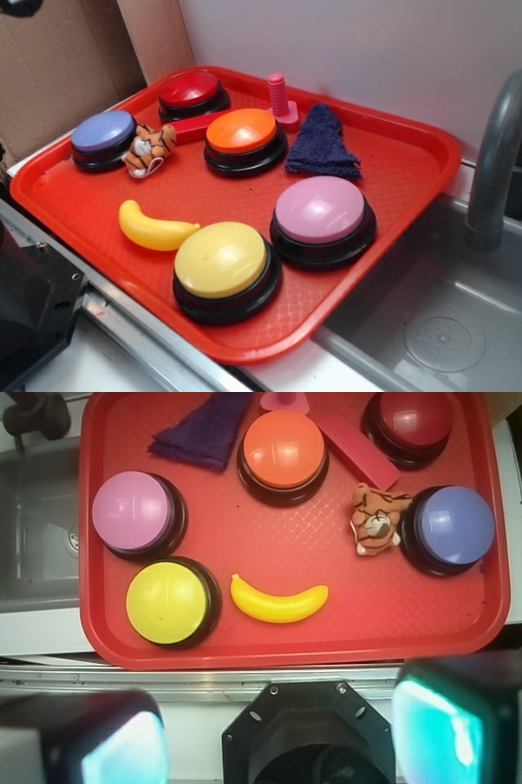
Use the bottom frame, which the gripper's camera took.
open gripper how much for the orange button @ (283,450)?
71 millimeters
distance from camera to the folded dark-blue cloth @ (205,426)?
283 millimeters
